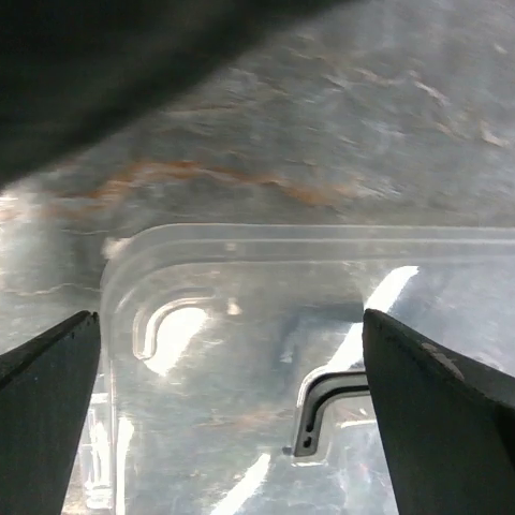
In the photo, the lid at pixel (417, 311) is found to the right of the gripper.
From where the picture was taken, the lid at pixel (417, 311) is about 7 in away.
